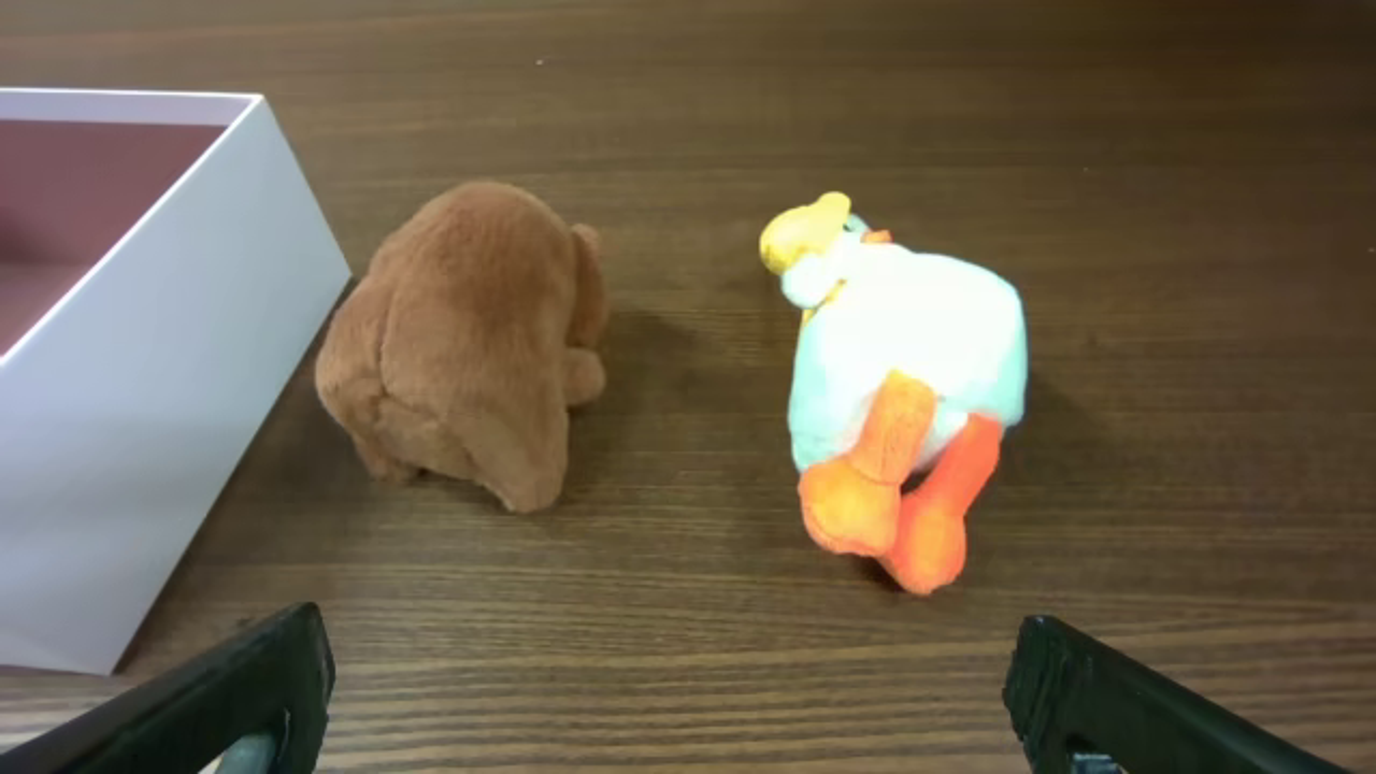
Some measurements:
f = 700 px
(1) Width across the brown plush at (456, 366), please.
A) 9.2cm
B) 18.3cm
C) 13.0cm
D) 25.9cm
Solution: A
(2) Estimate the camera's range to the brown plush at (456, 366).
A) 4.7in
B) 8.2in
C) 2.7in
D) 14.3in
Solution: B
